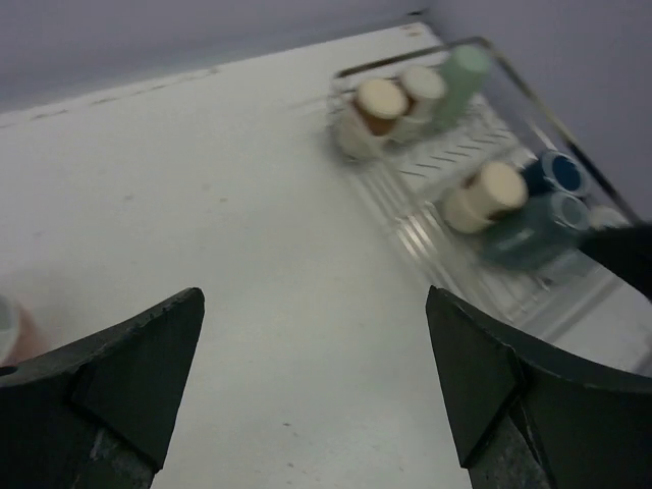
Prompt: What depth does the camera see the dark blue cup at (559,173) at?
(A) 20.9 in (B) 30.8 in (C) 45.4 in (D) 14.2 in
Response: A

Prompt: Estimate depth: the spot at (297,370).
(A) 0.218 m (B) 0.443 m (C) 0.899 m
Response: B

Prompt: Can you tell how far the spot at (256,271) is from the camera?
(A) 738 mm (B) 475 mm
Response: B

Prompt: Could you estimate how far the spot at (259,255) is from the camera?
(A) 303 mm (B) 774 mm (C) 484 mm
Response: C

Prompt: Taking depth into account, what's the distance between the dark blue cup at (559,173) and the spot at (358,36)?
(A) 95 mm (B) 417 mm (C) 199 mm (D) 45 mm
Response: B

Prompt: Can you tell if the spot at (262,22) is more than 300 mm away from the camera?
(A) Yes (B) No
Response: A

